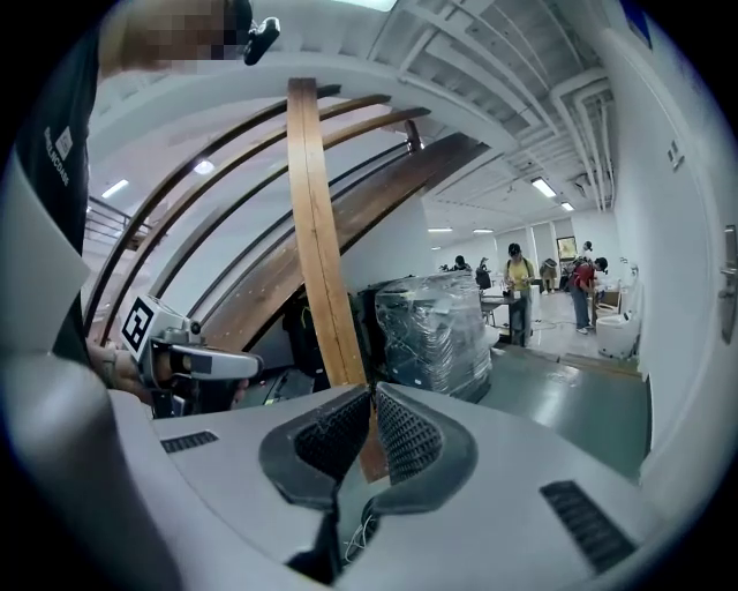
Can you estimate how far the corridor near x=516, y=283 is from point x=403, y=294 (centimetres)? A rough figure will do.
219 centimetres

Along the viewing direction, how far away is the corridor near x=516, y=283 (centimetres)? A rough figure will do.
212 centimetres

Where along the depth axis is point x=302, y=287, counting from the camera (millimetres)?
796 millimetres

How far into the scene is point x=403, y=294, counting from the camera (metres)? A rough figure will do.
1.02 metres

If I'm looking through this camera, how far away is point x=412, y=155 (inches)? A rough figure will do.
39 inches

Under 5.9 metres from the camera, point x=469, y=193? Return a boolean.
True

